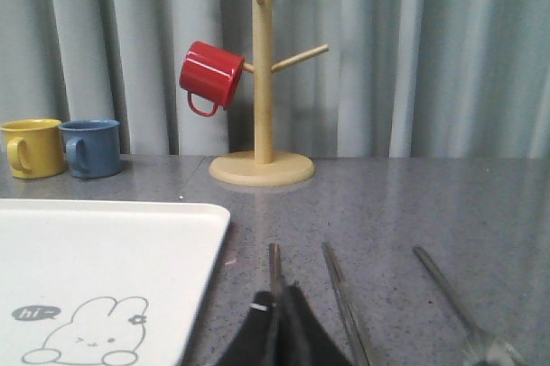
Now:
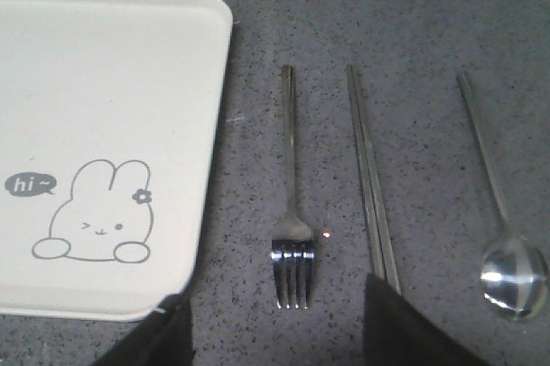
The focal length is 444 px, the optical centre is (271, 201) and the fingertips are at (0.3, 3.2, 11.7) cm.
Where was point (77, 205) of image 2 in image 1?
[75, 326]
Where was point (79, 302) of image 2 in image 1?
out of view
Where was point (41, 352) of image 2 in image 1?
out of view
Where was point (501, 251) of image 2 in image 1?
[482, 355]
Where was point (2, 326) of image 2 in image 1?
out of view
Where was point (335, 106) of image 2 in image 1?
[314, 266]
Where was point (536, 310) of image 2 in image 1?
out of view
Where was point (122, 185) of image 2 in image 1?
[121, 312]
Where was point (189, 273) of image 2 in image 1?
out of view
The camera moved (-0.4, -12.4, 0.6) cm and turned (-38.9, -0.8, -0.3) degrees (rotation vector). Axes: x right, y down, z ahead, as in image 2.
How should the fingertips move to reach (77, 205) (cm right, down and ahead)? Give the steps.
In image 1: (75, 326)
Lens distortion: small
With the camera's turn undone = (75, 326) rotated by (38.9, 0.8, 0.3) degrees = (74, 10)
Parallax in y = 10 − 205 = -195 px
Pixels from centre = 10 − 201 = -191 px
Depth = (focal length × move down − pixels from centre × move ahead) ÷ parallax = (444 × (-12.4) − (-191) × 0.6) ÷ (-195) = (-5505.6 − (-114.6)) ÷ (-195) = -5391 ÷ (-195) = 27.6 cm
Right of the camera = (x − centre x) × depth ÷ focal length = (77 − 271) × 27.6 ÷ 444 = -12.1 cm
Down from the camera = (y − centre y) × depth ÷ focal length = (205 − 201) × 27.6 ÷ 444 = 0.2 cm
Offset = (right, down, depth) − fingertips = (-12.1, 0.2, 27.6) − (0.3, 3.2, 11.7) = (-12.4, -3.0, 15.9) cm
Between the fingers? no
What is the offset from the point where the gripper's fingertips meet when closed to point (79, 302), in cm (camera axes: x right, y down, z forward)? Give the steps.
In image 1: out of view, so can't triangulate
Depth by eye ≈ 24.3 cm
Right of the camera = (x − centre x) × depth ÷ focal length = (79 − 271) × 24.3 ÷ 444 = -10.5 cm
Down from the camera = (y − centre y) × depth ÷ focal length = (302 − 201) × 24.3 ÷ 444 = 5.5 cm
Offset = (right, down, depth) − fingertips = (-10.5, 5.5, 24.3) − (0.3, 3.2, 11.7) = (-10.8, 2.3, 12.6) cm
Between the fingers? no
